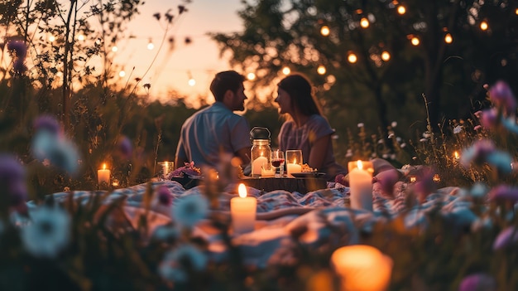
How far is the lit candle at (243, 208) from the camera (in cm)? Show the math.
Edges: (242, 183), (242, 233)
Actual size ≈ 17.1 cm
Size in the image = 233 − 183 = 50 px
Focal length ≈ 710 px
Distance = focal length × actual size ÷ size in the image = 710 × 17.1 ÷ 50 = 242.8 cm
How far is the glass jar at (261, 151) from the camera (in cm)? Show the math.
Edges: (258, 126), (259, 177)
Actual size ≈ 36.8 cm
Size in the image = √((259 − 258)² + (177 − 126)²) = 51 px
Distance = focal length × actual size ÷ size in the image = 710 × 36.8 ÷ 51 = 512.3 cm
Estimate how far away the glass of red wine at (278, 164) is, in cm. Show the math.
Edges: (278, 149), (278, 177)
Actual size ≈ 19.7 cm
Size in the image = 177 − 149 = 28 px
Distance = focal length × actual size ÷ size in the image = 710 × 19.7 ÷ 28 = 499.5 cm
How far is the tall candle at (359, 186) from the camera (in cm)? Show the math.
Edges: (360, 160), (360, 209)
Actual size ≈ 19.5 cm
Size in the image = 209 − 160 = 49 px
Distance = focal length × actual size ÷ size in the image = 710 × 19.5 ÷ 49 = 282.6 cm
